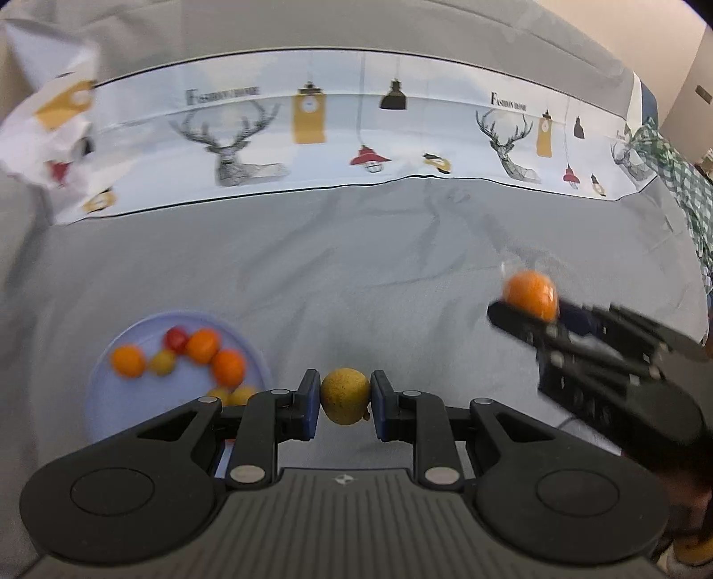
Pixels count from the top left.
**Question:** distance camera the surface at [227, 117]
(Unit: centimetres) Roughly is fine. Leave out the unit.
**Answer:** 50

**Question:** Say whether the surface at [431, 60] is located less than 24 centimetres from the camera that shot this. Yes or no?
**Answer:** no

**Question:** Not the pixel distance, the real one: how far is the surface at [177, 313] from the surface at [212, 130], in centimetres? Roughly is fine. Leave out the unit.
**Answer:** 37

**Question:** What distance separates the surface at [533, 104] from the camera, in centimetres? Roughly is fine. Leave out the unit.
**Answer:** 62

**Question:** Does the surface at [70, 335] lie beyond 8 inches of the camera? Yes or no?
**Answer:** yes

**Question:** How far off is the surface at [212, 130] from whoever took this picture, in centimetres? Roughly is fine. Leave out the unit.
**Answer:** 51

